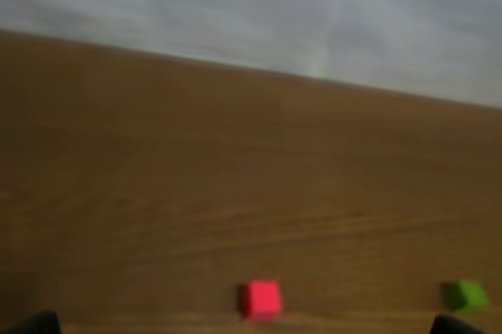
The green cube at 467,294 has a width of 4.8 cm.
The pink cube at 263,300 sits 32.5 cm from the camera.
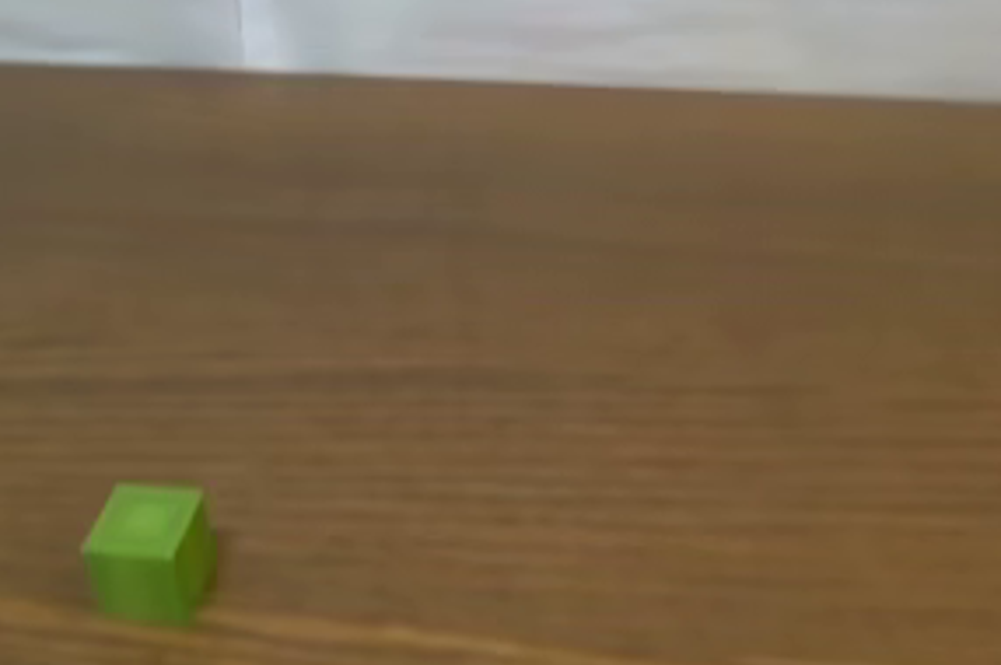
The green cube at 152,554 sits 30.4 cm from the camera.
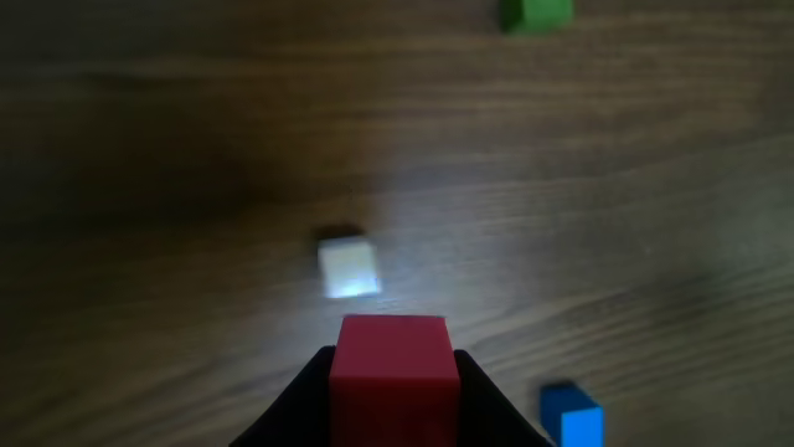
The red cube at 393,365 sits 8.0 cm from the camera.
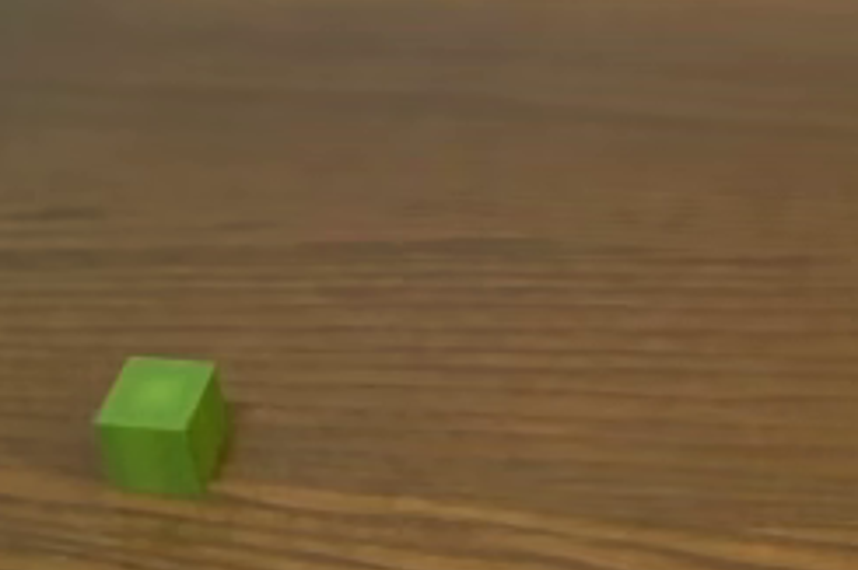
The green cube at 162,421 sits 30.4 cm from the camera.
